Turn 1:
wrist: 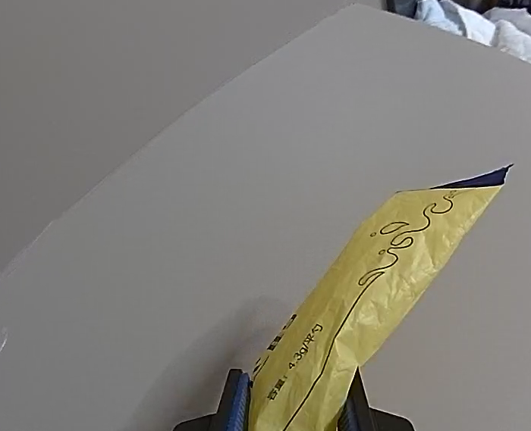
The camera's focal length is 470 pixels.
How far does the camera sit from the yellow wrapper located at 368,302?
Maybe 10.7cm.
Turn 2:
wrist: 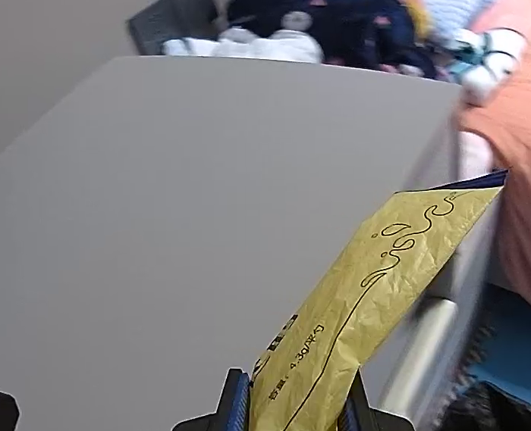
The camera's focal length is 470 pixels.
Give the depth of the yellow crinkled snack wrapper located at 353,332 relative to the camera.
Approximately 10.5cm.
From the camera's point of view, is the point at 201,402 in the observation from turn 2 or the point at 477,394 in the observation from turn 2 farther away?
The point at 477,394 in the observation from turn 2 is farther.
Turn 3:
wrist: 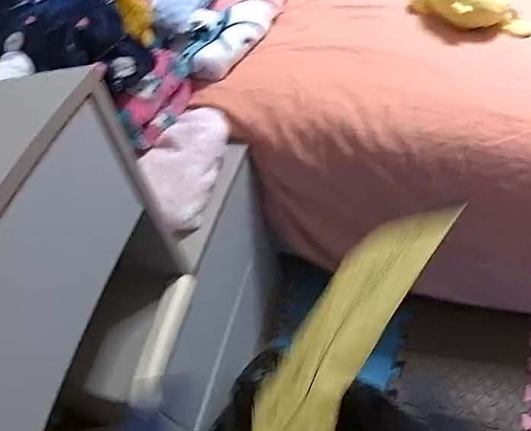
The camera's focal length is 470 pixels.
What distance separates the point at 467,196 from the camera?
Looks like 71.8cm.
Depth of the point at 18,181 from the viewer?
Depth: 32.0cm.
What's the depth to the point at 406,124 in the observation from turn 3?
I'd say 71.8cm.
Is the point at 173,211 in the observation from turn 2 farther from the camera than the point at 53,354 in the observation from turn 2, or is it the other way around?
The point at 173,211 in the observation from turn 2.
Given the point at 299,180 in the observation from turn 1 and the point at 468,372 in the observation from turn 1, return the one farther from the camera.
The farther one is the point at 299,180 in the observation from turn 1.
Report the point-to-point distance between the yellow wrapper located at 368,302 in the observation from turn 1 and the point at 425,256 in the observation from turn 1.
It's about 2.0cm.
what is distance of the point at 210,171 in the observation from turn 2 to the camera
Close to 37.4cm.
